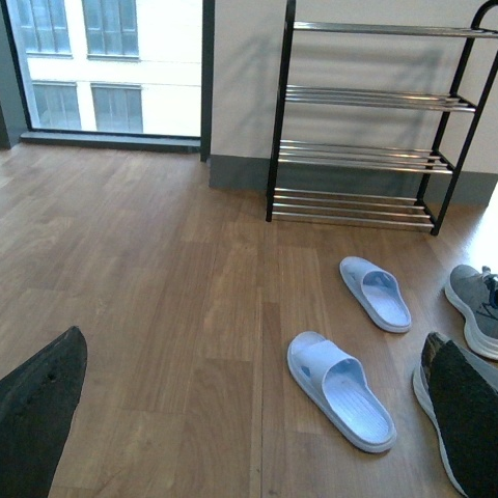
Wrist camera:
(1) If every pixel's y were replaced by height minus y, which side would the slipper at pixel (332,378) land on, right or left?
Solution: Right
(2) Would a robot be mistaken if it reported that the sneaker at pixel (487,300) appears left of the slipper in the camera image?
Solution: Yes
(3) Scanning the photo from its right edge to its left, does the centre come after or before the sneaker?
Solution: After
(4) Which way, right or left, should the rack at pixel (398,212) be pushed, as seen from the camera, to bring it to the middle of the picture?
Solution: Left
